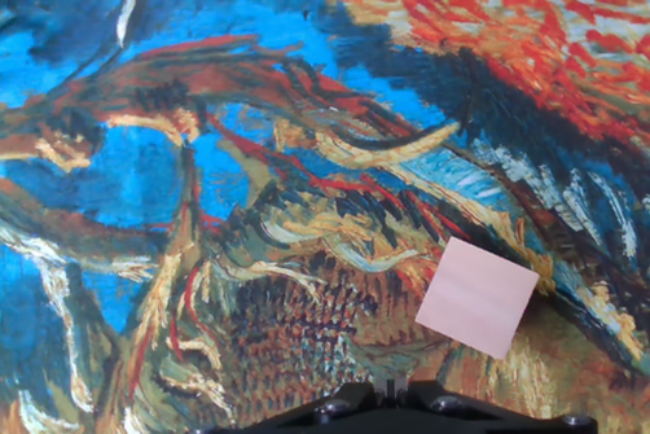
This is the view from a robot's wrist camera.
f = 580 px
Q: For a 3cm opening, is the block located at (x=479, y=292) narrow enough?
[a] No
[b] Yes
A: a
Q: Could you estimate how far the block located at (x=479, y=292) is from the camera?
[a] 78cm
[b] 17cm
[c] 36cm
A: c
